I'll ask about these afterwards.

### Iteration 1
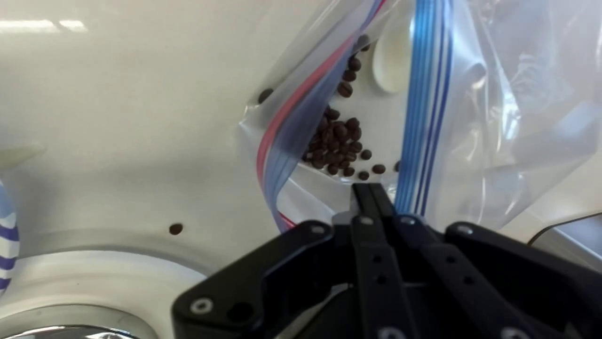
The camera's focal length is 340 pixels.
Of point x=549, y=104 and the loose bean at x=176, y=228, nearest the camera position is the loose bean at x=176, y=228.

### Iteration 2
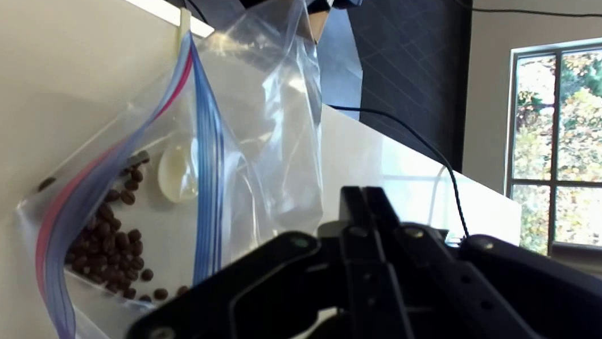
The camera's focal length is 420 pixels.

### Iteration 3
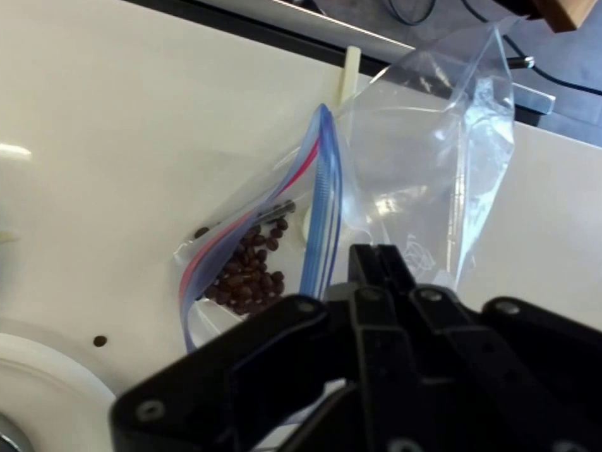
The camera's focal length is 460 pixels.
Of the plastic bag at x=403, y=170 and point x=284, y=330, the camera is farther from the plastic bag at x=403, y=170.

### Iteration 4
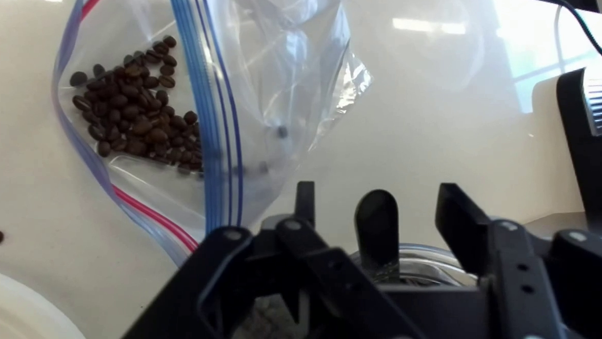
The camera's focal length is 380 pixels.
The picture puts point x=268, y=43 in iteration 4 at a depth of 18.9 cm.
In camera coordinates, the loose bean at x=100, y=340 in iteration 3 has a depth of 29.7 cm.
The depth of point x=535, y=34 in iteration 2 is 412.4 cm.
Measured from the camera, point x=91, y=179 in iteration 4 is 22.9 cm away.
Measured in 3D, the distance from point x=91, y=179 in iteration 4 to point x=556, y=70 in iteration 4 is 73.7 cm.
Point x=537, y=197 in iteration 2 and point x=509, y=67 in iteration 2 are 128.4 cm apart.
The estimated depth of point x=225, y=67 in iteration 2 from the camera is 33.1 cm.
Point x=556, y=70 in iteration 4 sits 65.3 cm from the camera.
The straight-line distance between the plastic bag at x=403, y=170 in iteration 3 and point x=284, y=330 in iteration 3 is 26.2 cm.
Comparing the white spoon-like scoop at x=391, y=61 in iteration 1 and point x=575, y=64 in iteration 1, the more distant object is point x=575, y=64 in iteration 1.
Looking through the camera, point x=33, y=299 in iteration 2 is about 23.1 cm away.
